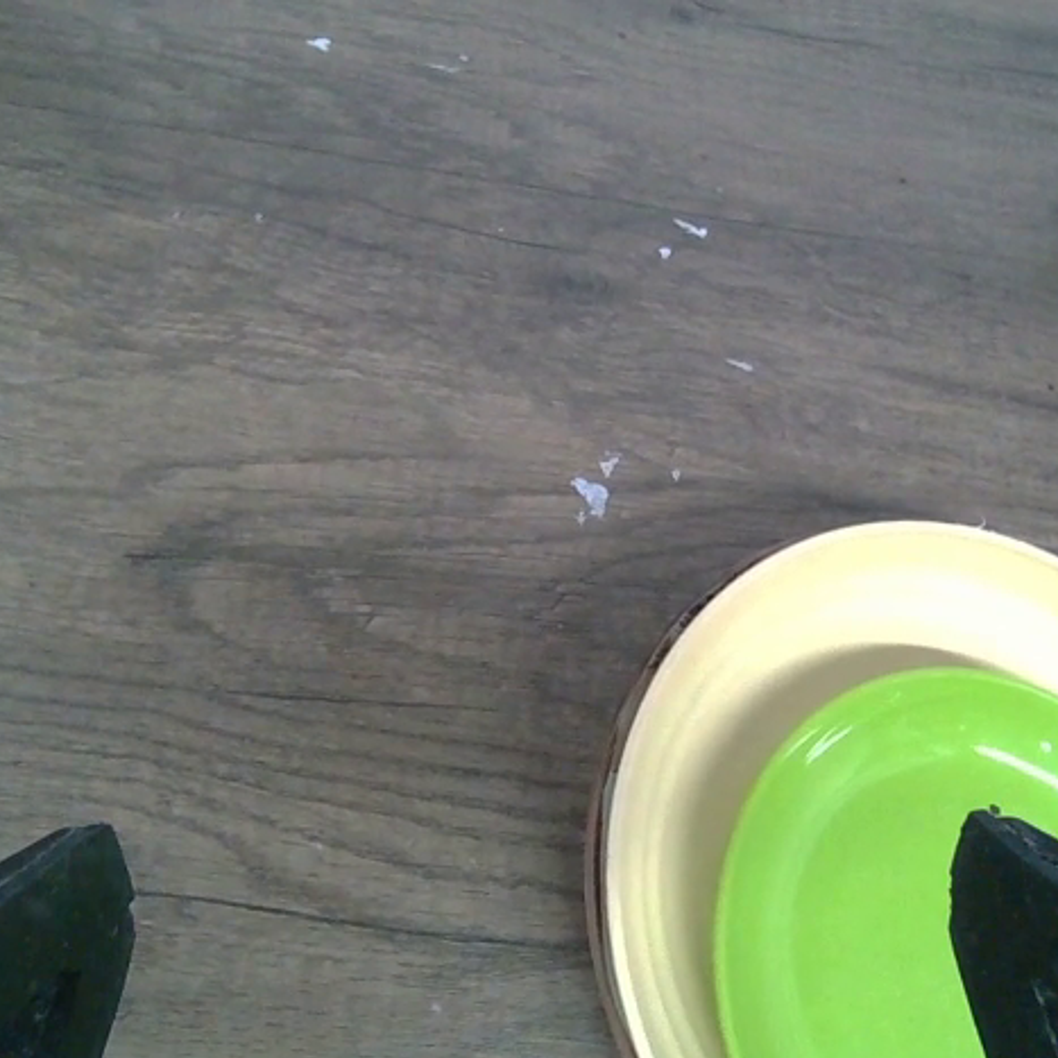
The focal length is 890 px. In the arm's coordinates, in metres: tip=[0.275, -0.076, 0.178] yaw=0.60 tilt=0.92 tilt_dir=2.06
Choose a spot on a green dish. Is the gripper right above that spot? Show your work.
Green dish: at (839, 991)
Where the gripper would land: (453, 955)
Offset right in the picture: about 0.096 m
Offset up in the picture: about -0.010 m
Picture right, in the arm's axes = (cos(yaw), sin(yaw)) = (cos(0.60), sin(0.60)) = (0.825, 0.565)
Picture up, in the arm's axes = (-sin(yaw), cos(yaw)) = (-0.565, 0.825)
Move = offset right * picture right + offset up * picture up = 0.096 * (0.825, 0.565) + (-0.010) * (-0.565, 0.825) = (0.085, 0.046) m
Goal = tip + move = (0.275, -0.076) + (0.085, 0.046) = (0.360, -0.030) m
Distance to move = sqrt(0.085^2 + 0.046^2) = 0.097 m
Lined up (within 0.02 m)? 0.097 >= 0.02, so no
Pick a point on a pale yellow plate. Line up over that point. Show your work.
Pale yellow plate: at (866, 601)
Where the gripper would land: (453, 955)
Offset right in the picture: about 0.113 m
Offset up in the picture: about 0.091 m
Picture right, in the arm's axes = (cos(yaw), sin(yaw)) = (cos(0.60), sin(0.60)) = (0.825, 0.565)
Picture up, in the arm's axes = (-sin(yaw), cos(yaw)) = (-0.565, 0.825)
Move = offset right * picture right + offset up * picture up = 0.113 * (0.825, 0.565) + 0.091 * (-0.565, 0.825) = (0.042, 0.139) m
Goal = tip + move = (0.275, -0.076) + (0.042, 0.139) = (0.317, 0.063) m
Distance to move = sqrt(0.042^2 + 0.139^2) = 0.145 m
Lined up before moving (within 0.02 m)? 0.145 >= 0.02, so no
